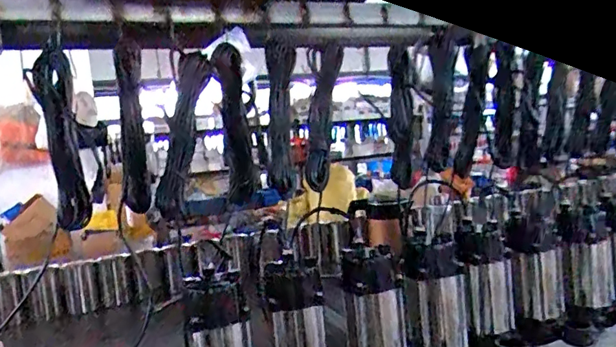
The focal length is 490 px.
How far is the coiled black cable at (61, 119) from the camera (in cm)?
97.0
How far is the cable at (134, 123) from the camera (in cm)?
98.6
